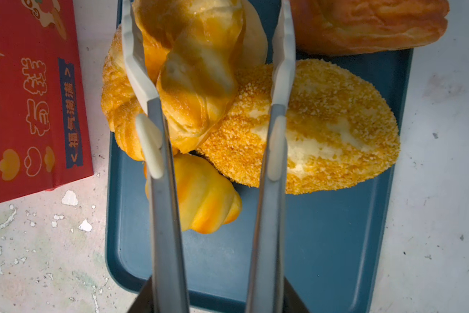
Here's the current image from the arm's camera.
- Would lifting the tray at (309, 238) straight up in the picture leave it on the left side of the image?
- No.
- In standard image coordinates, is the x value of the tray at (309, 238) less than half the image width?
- No.
